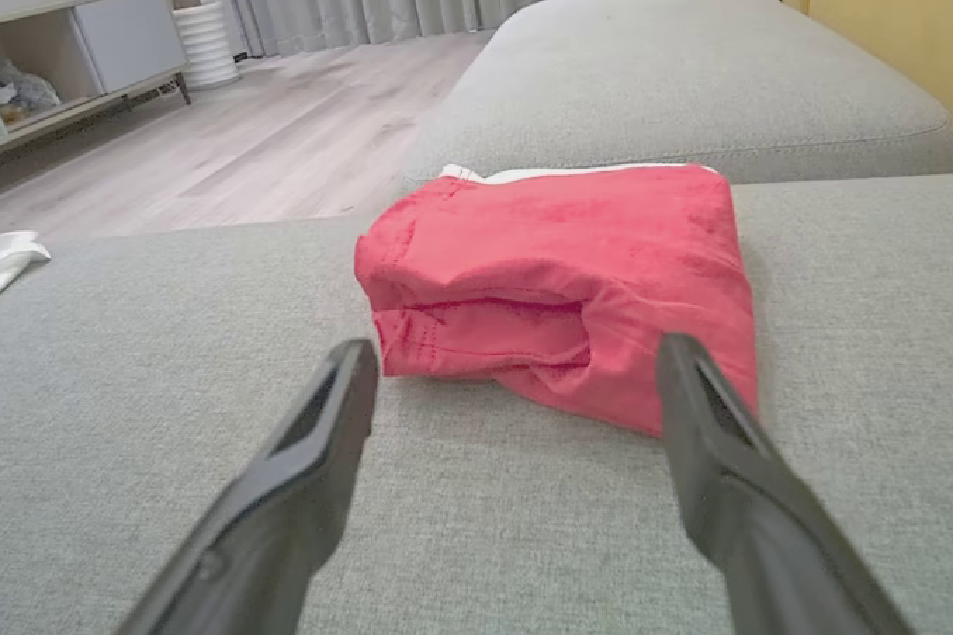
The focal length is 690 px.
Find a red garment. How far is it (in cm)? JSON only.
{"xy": [527, 273], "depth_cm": 24.0}
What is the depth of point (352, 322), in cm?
33.6
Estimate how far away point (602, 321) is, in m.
0.23
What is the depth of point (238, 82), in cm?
335.8
